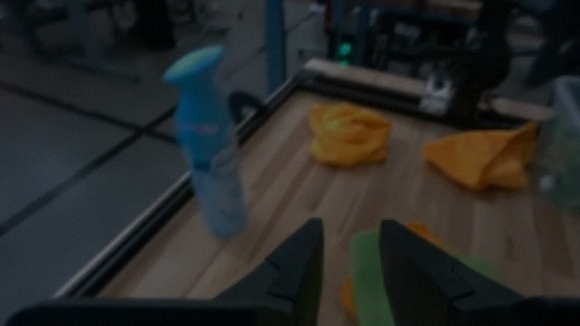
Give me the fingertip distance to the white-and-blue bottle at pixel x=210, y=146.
10.8 inches.
